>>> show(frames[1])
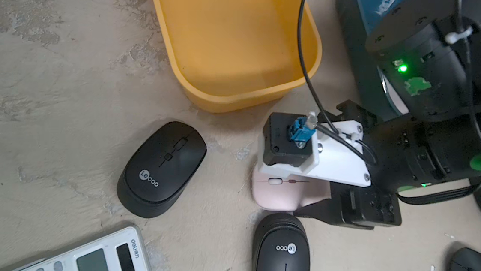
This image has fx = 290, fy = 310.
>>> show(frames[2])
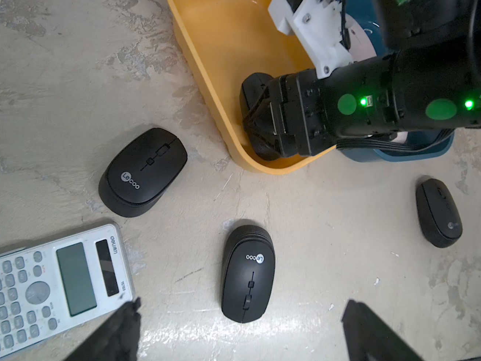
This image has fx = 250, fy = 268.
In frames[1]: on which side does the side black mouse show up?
left
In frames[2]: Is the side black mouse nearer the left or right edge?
right
